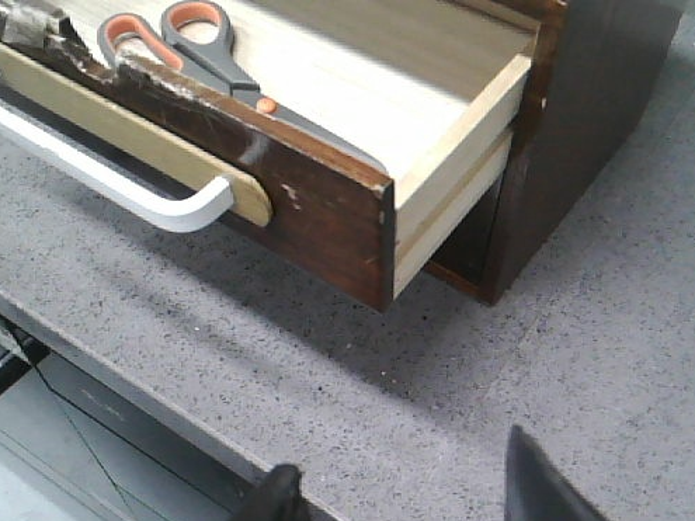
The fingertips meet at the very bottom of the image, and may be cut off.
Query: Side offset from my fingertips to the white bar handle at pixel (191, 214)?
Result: Left: 9.0 cm.
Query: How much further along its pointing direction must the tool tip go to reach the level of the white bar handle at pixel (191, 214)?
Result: Roughly 18.7 cm.
